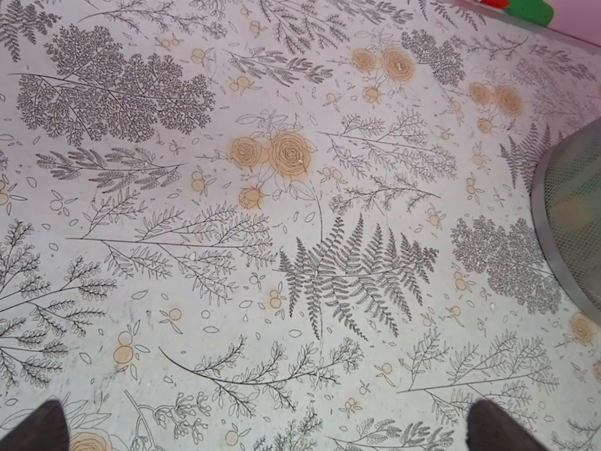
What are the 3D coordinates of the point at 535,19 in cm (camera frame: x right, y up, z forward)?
(32.3, 26.7, 57.0)

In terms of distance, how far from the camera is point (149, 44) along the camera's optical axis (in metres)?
0.348

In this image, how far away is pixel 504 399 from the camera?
386 mm

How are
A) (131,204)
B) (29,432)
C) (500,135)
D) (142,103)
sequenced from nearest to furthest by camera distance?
1. (29,432)
2. (131,204)
3. (142,103)
4. (500,135)

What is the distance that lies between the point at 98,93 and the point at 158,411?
23.5 centimetres

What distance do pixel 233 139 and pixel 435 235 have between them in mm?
210

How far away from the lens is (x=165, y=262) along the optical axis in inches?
12.25

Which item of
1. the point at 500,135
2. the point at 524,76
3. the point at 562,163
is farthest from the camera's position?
the point at 524,76

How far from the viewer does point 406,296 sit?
37.7 cm

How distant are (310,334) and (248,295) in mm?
58

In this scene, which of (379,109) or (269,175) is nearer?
(269,175)

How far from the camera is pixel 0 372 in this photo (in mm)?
260

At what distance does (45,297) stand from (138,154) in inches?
4.66

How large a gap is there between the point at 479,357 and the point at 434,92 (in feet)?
0.833

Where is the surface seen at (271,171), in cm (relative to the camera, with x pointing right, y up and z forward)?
(-2.8, 4.6, 36.0)

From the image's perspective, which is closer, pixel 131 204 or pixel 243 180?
pixel 131 204

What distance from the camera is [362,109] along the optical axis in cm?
41.2

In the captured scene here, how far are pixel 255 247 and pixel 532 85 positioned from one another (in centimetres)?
40.5

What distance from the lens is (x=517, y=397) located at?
0.392m

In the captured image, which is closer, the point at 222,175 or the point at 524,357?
the point at 222,175

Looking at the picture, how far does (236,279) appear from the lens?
0.328m

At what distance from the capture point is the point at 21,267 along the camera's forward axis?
27.7cm

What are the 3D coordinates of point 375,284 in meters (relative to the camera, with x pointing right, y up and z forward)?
(0.064, -0.047, 0.370)
